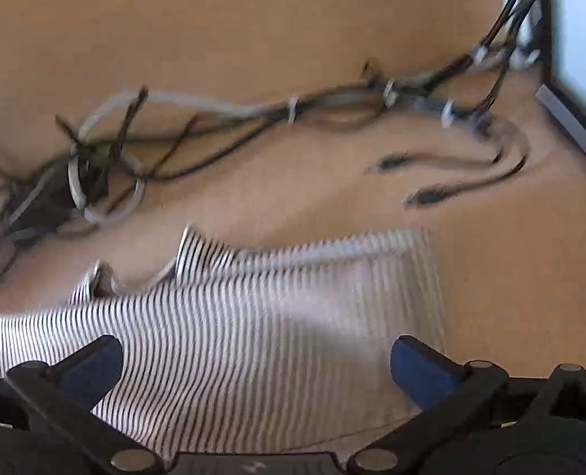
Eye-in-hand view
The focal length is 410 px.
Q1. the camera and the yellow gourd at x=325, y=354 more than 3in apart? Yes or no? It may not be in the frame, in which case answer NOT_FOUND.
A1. NOT_FOUND

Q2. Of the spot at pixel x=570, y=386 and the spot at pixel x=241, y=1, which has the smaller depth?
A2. Going with the spot at pixel x=570, y=386.

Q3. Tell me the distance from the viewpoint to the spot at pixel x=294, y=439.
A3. Its depth is about 5.6in.

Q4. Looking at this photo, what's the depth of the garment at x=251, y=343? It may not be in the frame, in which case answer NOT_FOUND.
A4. That's 6.6in.

